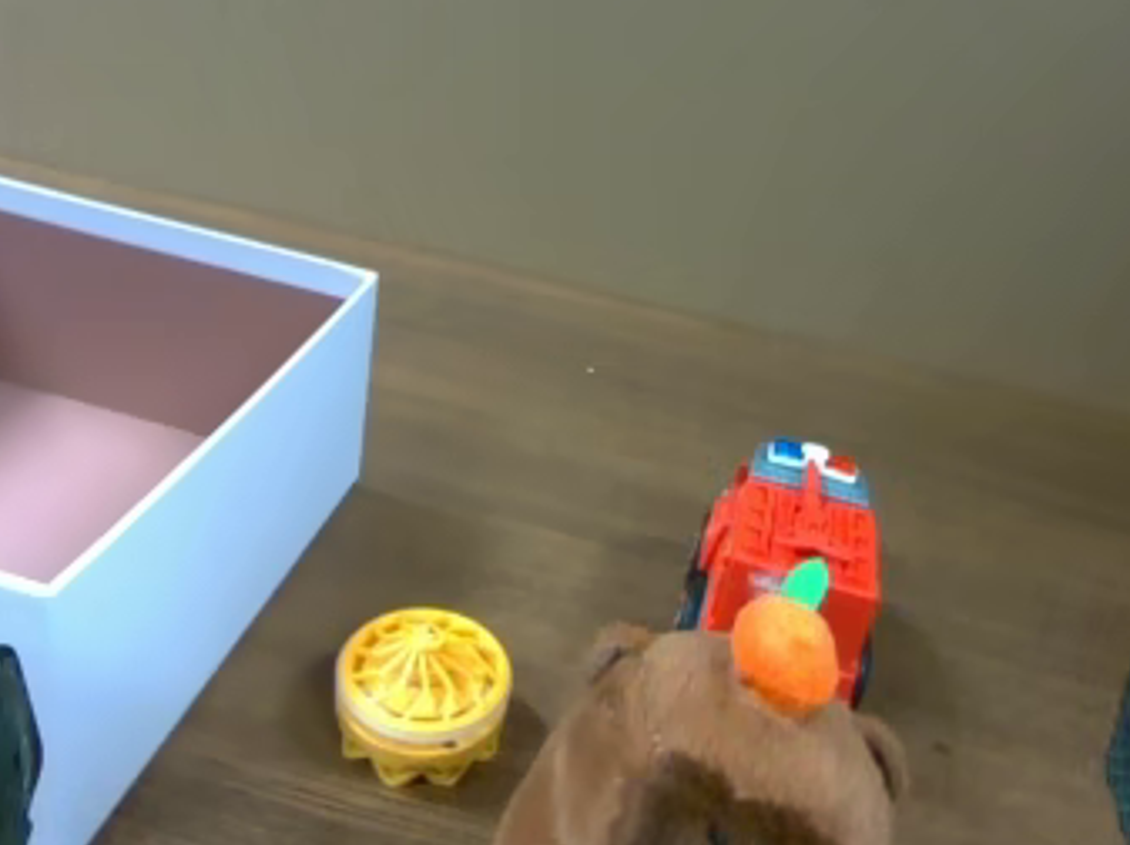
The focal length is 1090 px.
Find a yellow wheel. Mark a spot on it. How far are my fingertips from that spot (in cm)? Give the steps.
Where the fingertips would meet: pixel (581, 704), depth ≈ 9.5 cm
Yellow wheel: pixel (427, 665), depth ≈ 32.2 cm
Forward = object depth - fingertip depth = 32.2 - 9.5 = 22.7 cm
Right of the fingertips ≈ -4.6 cm
Down from the fingertips ≈ 7.2 cm
Distance = sqrt(forward^2 + right^2 + down^2) = sqrt(22.7^2 + (-4.6)^2 + 7.2^2) = 24.3 cm
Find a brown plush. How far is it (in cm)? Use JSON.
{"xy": [702, 799], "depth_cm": 18.5}
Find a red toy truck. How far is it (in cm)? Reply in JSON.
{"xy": [789, 514], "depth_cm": 34.6}
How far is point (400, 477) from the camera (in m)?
0.443
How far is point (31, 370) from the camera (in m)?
0.447
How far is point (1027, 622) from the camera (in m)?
0.430
